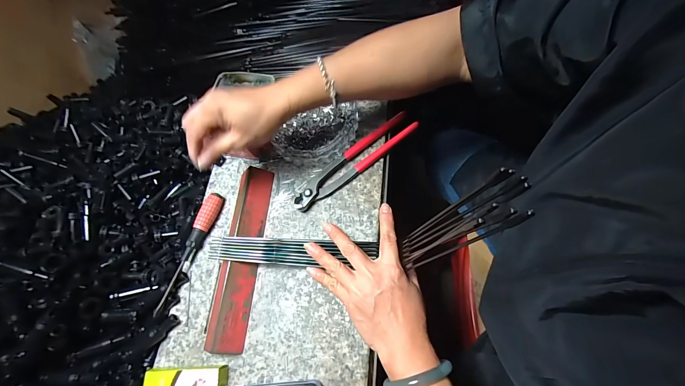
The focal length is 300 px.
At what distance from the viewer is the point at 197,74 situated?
1.640ft

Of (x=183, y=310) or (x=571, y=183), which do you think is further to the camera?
(x=183, y=310)

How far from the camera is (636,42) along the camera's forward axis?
211 mm

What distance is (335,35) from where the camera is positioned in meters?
0.497

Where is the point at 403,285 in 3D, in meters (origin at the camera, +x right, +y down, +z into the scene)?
(0.063, 0.097, 0.315)

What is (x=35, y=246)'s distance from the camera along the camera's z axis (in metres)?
0.375

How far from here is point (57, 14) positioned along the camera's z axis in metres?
0.537

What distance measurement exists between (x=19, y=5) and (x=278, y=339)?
0.683 metres

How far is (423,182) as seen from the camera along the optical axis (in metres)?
0.786

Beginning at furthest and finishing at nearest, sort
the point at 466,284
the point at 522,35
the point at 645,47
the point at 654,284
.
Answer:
1. the point at 466,284
2. the point at 522,35
3. the point at 645,47
4. the point at 654,284

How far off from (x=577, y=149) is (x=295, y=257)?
1.037ft

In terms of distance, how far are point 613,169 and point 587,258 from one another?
0.074 m

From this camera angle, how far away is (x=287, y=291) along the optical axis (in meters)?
0.367

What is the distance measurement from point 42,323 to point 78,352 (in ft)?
0.211

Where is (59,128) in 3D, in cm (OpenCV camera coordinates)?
(-46.1, -10.5, 48.7)

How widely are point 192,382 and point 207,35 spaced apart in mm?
510

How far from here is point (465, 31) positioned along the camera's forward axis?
0.941ft

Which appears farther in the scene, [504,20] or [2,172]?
[2,172]

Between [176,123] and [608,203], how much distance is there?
52.4 centimetres

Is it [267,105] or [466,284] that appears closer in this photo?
[267,105]

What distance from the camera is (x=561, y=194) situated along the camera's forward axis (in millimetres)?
286

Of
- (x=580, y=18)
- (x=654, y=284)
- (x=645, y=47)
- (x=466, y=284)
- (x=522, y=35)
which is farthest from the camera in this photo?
(x=466, y=284)

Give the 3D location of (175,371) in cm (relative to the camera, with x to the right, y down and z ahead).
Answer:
(-18.8, 20.1, 33.7)
